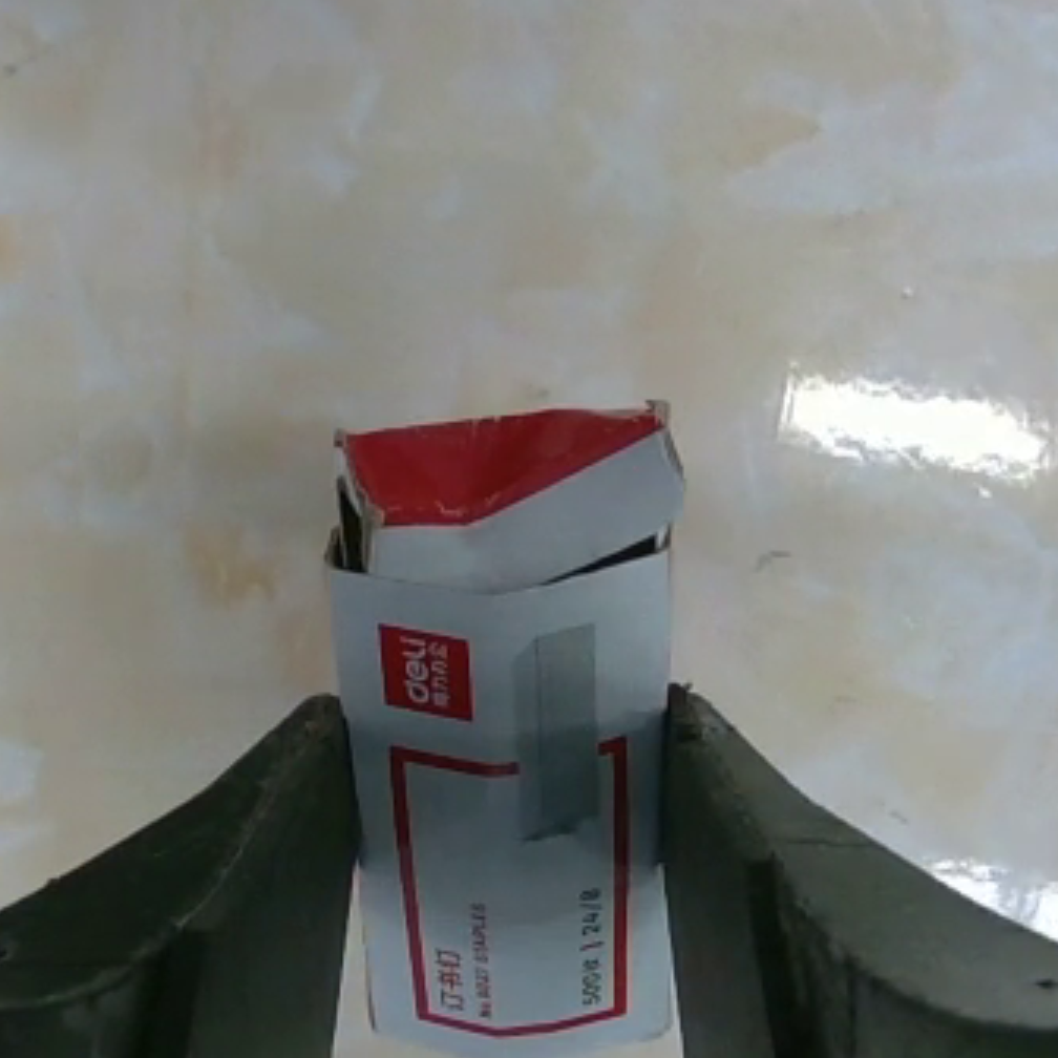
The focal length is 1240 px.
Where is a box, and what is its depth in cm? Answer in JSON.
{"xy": [499, 552], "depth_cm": 12.4}
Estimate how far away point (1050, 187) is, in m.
0.166
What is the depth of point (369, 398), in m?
0.184
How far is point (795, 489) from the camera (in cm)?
18.1
